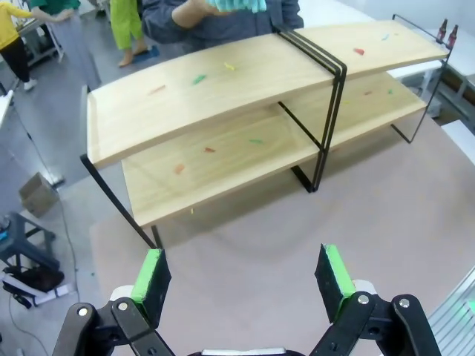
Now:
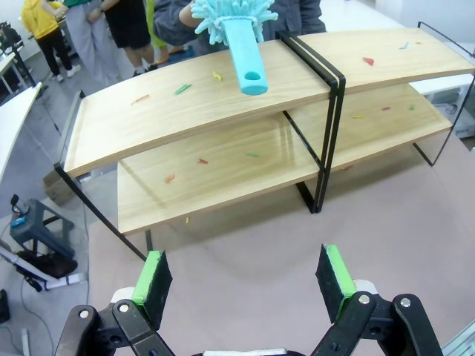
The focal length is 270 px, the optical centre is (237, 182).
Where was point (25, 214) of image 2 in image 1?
[6, 229]
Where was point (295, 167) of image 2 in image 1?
[296, 149]
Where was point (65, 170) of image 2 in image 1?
[92, 161]
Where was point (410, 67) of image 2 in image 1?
[394, 55]
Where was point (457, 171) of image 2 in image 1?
[433, 146]
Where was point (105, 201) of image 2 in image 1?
[84, 208]
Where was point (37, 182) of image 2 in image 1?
[13, 194]
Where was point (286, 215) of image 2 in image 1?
[286, 197]
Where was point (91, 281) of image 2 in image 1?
[100, 284]
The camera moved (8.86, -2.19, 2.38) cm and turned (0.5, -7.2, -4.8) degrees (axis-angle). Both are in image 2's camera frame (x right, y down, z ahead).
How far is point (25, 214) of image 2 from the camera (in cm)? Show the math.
Match in image 1: (6, 229)
Lens distortion: too large to triangulate
Depth ≈ 133.2 cm
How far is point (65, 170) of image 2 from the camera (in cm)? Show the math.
Match in image 1: (92, 161)
Lens distortion: too large to triangulate
Depth ≈ 32.7 cm
